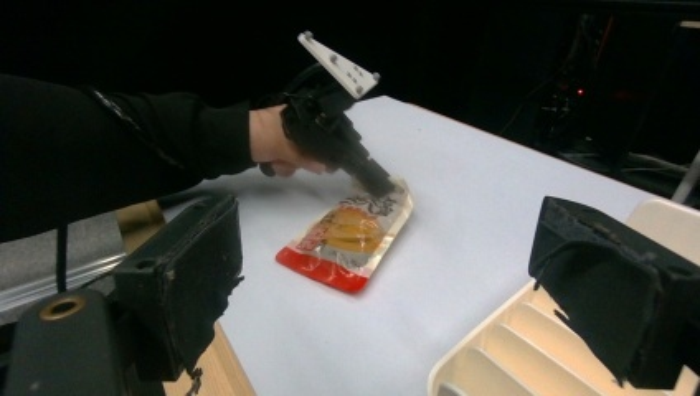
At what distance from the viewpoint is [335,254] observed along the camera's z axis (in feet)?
1.101

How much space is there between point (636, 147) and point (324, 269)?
7.006 ft

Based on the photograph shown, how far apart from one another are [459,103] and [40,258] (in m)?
1.779

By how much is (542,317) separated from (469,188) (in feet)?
0.852

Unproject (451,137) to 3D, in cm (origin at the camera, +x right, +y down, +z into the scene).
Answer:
(16.8, -9.9, 59.2)

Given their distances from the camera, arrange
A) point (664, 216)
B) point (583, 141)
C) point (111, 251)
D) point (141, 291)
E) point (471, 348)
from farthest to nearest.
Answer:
point (583, 141) → point (111, 251) → point (664, 216) → point (471, 348) → point (141, 291)

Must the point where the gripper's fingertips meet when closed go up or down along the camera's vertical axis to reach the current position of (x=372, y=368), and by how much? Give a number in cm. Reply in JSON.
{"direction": "down", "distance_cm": 11.4}

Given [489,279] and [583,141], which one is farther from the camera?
[583,141]

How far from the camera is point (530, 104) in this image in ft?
5.051

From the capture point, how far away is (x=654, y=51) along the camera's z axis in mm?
1413

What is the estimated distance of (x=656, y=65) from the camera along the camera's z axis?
1.407 meters

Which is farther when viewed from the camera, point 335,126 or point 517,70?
point 517,70

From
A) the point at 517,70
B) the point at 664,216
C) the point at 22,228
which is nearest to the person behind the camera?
the point at 664,216

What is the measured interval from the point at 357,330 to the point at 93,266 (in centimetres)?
136.8

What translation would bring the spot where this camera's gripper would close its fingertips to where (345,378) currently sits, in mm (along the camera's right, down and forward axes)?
(-11, 118, 132)

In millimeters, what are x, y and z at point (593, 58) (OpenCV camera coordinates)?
(1229, -701, 1793)

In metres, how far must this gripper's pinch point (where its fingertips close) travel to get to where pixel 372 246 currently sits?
0.233

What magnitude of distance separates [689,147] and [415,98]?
1316mm

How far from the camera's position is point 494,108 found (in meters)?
1.565

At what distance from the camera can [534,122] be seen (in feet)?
5.210

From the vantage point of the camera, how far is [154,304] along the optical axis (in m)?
0.062

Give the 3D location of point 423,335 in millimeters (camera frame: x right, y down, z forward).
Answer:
(56, 105, 273)

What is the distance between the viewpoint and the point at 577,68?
1.839 metres

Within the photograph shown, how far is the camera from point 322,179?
477 mm

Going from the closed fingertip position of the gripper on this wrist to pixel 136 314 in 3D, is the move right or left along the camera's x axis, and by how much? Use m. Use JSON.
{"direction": "left", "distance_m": 0.046}

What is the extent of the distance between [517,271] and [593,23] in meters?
1.979

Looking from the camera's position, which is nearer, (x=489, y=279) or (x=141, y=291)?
(x=141, y=291)
